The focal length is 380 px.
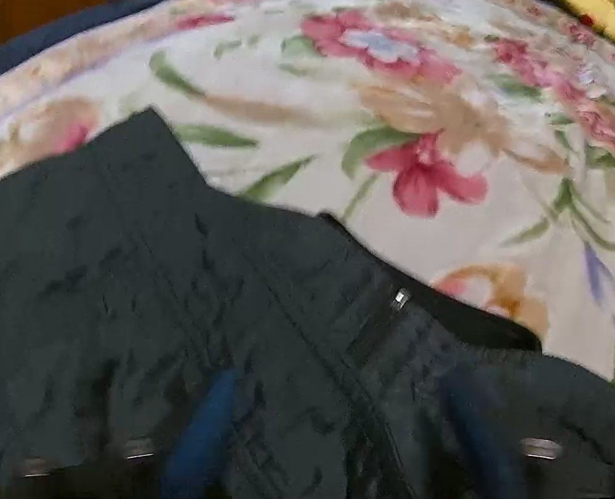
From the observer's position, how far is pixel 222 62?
0.42 metres

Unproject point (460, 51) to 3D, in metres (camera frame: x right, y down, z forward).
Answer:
(0.248, -0.336, 0.554)

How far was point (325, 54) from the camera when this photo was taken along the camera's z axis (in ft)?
1.50

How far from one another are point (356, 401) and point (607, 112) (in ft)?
2.39

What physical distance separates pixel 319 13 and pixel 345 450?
2.024 feet

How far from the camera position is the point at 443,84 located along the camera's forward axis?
0.46 metres

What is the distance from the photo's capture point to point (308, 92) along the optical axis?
39.4cm

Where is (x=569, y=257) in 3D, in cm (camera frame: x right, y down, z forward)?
(23.6, 0.4, 29.6)

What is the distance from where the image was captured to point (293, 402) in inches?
7.12

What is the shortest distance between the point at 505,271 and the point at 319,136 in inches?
7.96

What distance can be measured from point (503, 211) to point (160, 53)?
1.442 ft

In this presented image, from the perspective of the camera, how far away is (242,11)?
53.5 centimetres

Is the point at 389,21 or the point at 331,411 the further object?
the point at 389,21

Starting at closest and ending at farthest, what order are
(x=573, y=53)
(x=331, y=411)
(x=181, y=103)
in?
(x=331, y=411)
(x=181, y=103)
(x=573, y=53)

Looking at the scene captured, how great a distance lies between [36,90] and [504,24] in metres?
0.93

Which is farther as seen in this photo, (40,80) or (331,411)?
(40,80)

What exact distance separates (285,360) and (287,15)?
0.55m

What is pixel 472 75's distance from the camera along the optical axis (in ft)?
1.64

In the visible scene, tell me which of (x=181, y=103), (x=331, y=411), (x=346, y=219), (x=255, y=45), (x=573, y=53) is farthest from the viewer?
(x=573, y=53)

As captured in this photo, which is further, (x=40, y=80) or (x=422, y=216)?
(x=40, y=80)

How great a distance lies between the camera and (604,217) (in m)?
0.34

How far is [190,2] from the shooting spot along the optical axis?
557 mm

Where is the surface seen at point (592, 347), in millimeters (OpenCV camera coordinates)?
(226, 76, 242)
